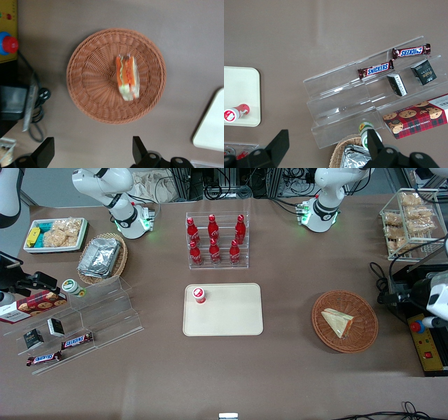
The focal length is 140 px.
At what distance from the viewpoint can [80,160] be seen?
1.850ft

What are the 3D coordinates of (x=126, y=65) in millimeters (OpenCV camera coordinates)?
(37, -55, 371)

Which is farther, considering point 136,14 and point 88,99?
point 88,99

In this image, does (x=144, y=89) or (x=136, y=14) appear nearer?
(x=136, y=14)

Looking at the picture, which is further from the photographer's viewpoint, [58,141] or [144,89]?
[58,141]

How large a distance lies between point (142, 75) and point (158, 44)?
4.26 inches

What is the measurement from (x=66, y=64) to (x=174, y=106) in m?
0.407

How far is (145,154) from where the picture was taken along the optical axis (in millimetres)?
111

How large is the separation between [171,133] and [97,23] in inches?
19.13

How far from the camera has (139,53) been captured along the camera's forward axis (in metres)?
0.418

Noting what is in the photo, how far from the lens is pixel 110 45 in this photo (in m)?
0.406

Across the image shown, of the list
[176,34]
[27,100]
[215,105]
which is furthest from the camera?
[215,105]

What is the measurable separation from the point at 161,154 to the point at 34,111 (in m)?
0.534

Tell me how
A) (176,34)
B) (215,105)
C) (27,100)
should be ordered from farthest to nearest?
(215,105)
(176,34)
(27,100)

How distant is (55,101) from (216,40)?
0.567m

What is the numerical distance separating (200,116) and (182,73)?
199 millimetres

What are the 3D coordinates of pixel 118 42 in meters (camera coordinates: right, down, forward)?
(0.015, -0.128, 0.406)

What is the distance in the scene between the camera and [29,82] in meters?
0.443

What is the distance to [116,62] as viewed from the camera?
0.389 m

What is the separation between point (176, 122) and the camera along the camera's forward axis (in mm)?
523

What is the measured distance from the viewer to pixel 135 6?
38.4cm

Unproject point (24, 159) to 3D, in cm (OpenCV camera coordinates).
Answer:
(-6.5, 5.4, 9.9)

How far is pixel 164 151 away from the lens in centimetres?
56.8
